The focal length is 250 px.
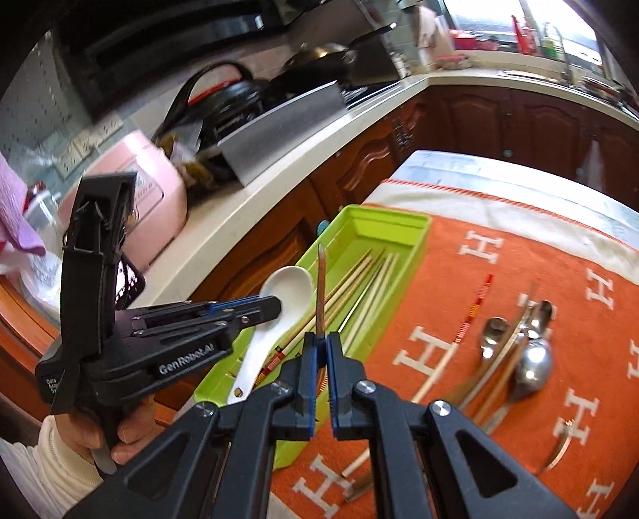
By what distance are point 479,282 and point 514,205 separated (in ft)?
0.511

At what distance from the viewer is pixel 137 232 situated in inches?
11.30

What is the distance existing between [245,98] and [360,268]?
0.462 metres

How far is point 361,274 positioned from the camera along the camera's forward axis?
28.4 cm

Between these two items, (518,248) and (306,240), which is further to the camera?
(306,240)

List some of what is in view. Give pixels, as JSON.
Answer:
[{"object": "slim metal spoon", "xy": [320, 288]}]

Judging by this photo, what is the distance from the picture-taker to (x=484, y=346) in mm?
166

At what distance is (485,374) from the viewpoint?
14.8cm

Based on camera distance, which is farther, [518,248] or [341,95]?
[341,95]

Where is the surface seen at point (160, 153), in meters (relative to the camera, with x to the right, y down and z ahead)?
(-0.270, -0.206, 0.311)

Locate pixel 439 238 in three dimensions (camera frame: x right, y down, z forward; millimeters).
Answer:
(148, -46, 275)

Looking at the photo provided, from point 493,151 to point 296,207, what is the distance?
0.923 m

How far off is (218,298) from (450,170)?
17.67 inches

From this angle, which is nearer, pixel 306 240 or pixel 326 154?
pixel 326 154

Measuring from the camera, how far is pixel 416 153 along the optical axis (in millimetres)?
444

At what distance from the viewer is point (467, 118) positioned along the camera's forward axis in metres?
0.709

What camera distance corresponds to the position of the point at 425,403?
168 mm

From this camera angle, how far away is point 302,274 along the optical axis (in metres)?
0.192
